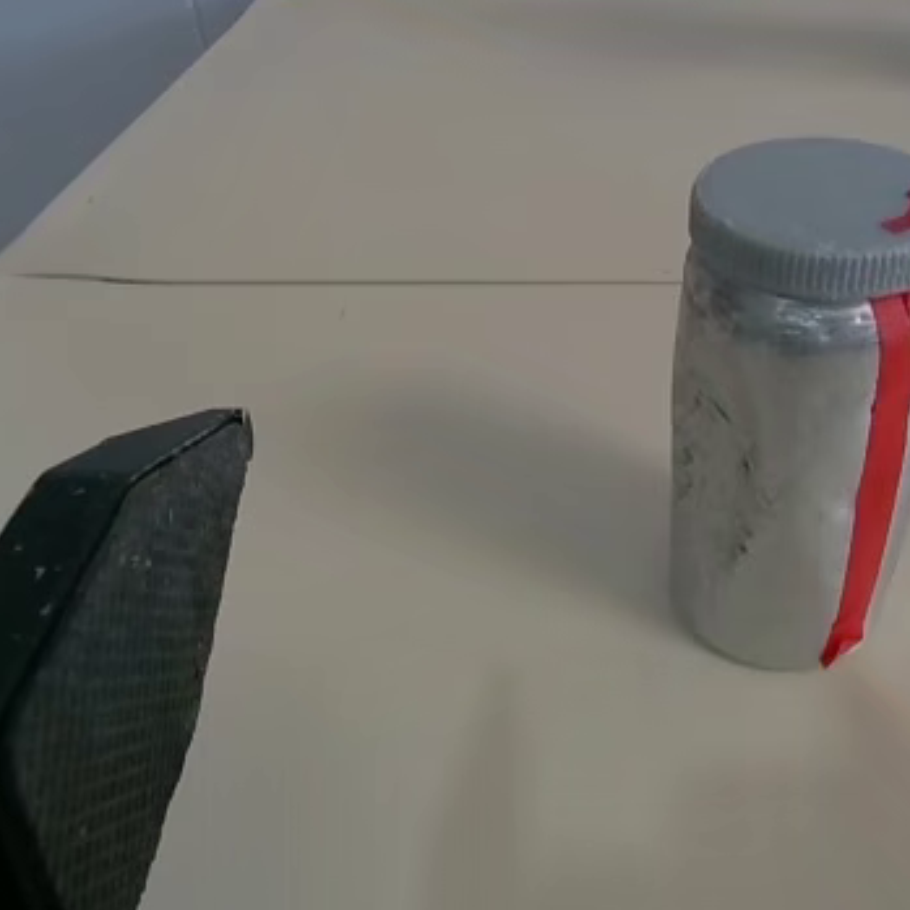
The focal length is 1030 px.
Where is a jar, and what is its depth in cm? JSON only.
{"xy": [814, 319], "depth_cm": 17.8}
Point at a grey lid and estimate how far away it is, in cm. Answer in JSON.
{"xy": [791, 215], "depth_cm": 18.2}
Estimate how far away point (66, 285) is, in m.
0.384
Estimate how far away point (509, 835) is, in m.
0.201
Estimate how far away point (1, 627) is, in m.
0.063
